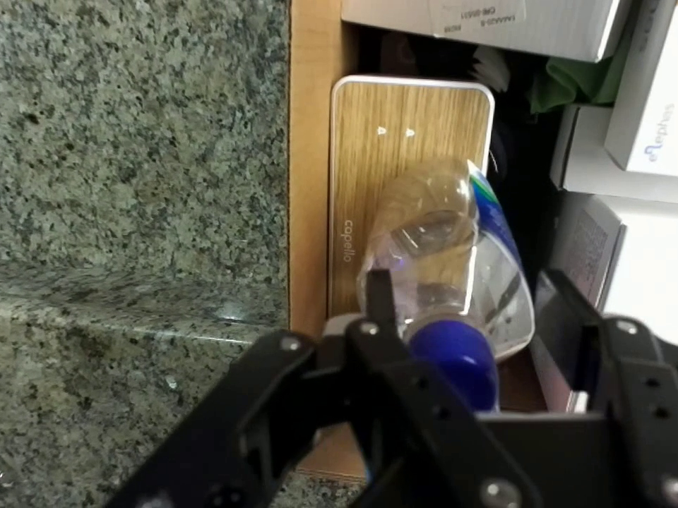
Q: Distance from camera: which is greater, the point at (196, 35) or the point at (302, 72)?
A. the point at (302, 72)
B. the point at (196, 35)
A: B
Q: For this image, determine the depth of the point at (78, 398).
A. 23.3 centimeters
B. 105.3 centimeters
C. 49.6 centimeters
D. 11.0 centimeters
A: C
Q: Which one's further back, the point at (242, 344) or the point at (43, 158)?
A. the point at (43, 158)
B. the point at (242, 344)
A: A
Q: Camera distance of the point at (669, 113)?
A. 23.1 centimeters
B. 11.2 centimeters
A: A
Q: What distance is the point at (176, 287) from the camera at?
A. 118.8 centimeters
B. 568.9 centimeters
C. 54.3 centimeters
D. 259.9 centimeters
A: C
